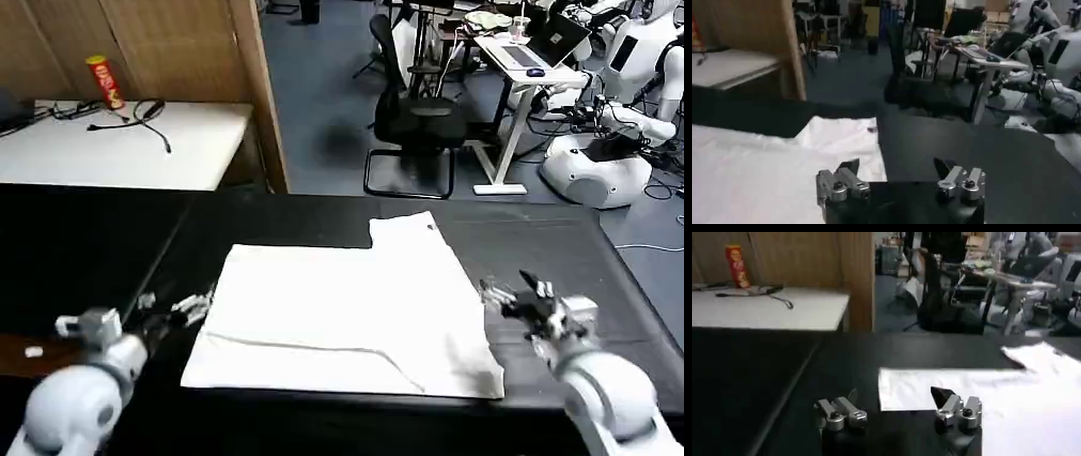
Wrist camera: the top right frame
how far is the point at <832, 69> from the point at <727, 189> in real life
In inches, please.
151.2 in
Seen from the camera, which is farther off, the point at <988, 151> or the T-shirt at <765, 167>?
The point at <988, 151>
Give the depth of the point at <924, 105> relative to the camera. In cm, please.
165.5 cm
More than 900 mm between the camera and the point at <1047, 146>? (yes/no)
No
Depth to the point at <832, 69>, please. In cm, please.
393.6 cm
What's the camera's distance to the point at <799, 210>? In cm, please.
30.8 cm
